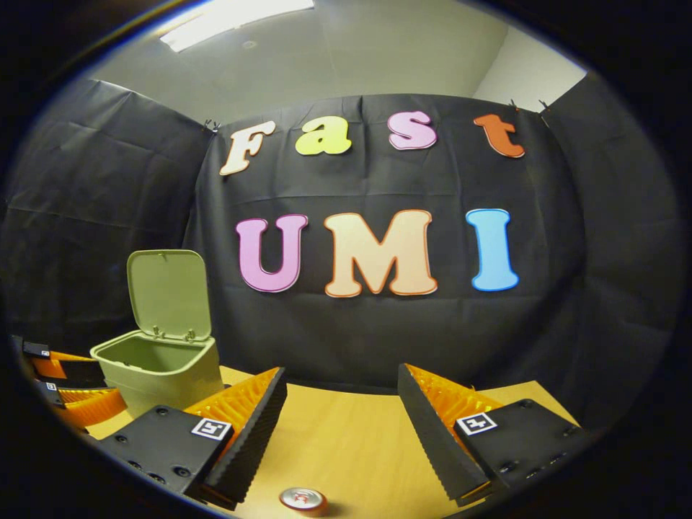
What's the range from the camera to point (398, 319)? approx. 69.5 cm
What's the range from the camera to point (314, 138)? approx. 90.1 cm
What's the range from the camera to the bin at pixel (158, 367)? approx. 31.0 cm
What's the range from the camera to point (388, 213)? approx. 76.4 cm
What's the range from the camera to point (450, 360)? approx. 63.4 cm
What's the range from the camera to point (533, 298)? approx. 58.8 cm
